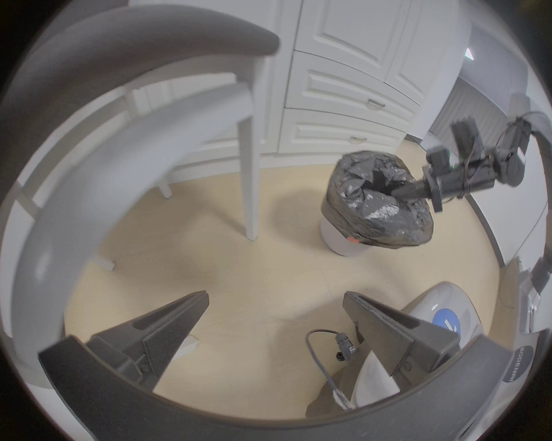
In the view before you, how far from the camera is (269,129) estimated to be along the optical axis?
0.471 meters

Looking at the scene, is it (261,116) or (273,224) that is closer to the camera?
(261,116)

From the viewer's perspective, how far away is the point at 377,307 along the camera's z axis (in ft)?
0.208

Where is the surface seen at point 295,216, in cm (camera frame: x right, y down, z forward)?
(6.7, -1.4, 51.4)

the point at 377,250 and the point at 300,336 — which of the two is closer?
the point at 300,336

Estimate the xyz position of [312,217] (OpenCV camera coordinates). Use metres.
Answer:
(0.129, -0.011, 0.522)

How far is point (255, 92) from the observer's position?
0.133 metres

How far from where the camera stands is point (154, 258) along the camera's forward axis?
0.366 m

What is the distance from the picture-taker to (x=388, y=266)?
445mm

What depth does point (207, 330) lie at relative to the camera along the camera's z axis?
11.70 inches

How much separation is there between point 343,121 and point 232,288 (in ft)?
2.344

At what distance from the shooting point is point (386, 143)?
2.177ft

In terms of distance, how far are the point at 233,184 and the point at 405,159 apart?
1468mm

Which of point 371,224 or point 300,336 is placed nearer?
point 371,224

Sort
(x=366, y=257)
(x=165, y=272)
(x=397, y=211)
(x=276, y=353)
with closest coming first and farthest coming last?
(x=397, y=211), (x=276, y=353), (x=165, y=272), (x=366, y=257)

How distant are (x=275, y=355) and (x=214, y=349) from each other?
150mm

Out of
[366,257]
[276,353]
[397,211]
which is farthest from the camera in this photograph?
[366,257]

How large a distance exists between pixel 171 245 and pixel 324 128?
69.1cm

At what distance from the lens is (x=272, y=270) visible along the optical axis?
406mm

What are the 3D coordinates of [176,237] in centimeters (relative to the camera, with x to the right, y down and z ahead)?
(-31.4, 5.1, 41.7)

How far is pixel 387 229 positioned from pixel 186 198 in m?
0.604

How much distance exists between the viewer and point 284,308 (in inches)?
13.89

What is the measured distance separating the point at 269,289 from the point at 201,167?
49.1 centimetres
